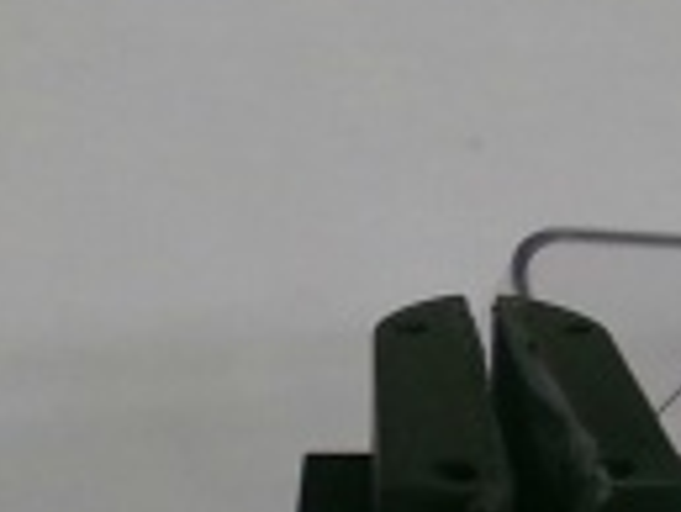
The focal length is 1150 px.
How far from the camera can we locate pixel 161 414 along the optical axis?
0.23 metres

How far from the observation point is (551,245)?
271 millimetres

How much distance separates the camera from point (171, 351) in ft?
0.77

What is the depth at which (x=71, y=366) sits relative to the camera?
22.7 cm

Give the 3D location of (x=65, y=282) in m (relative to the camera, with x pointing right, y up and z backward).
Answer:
(-0.055, -0.006, -0.238)

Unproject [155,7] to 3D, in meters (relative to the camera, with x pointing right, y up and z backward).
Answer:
(-0.044, 0.059, -0.286)

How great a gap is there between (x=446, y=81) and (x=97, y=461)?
134mm

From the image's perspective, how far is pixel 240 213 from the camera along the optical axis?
257mm

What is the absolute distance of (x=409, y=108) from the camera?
286mm

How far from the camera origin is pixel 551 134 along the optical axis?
29.2cm

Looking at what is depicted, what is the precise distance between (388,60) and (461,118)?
0.079 feet

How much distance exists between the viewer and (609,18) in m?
0.32

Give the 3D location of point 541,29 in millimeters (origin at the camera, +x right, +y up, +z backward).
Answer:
(54, 60, -313)

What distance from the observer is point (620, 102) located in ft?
1.00
